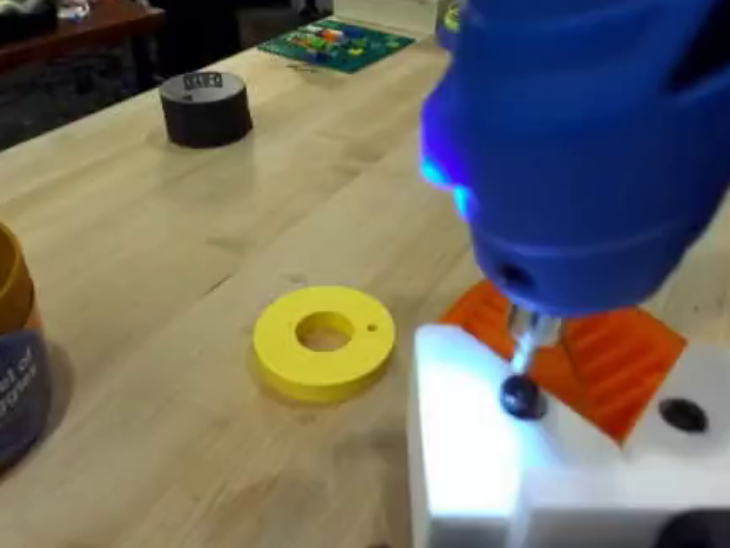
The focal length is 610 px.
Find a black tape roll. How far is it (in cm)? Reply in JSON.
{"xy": [207, 100], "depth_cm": 60.7}
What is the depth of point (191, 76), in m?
0.65
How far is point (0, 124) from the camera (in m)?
2.69
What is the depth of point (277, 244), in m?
0.49
